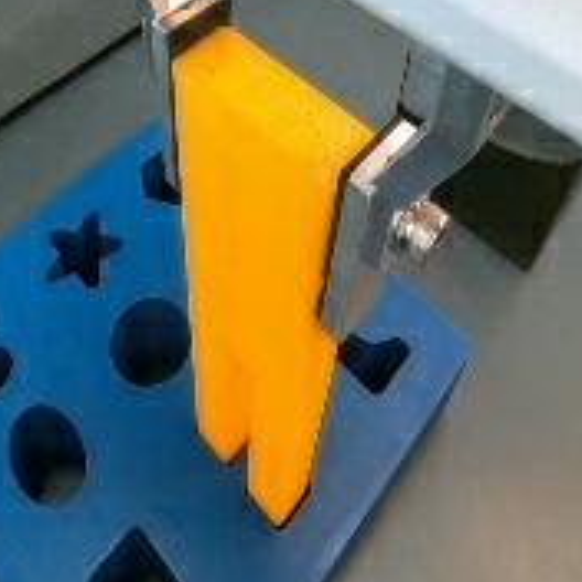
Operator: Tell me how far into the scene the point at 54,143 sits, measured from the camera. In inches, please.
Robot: 15.9 in
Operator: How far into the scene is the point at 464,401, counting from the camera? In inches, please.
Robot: 12.4 in
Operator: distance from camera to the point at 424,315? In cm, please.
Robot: 28.0 cm
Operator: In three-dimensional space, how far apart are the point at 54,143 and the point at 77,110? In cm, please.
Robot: 3.5 cm
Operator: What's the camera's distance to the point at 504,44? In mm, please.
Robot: 69 mm
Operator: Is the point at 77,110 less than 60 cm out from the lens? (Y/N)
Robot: Y
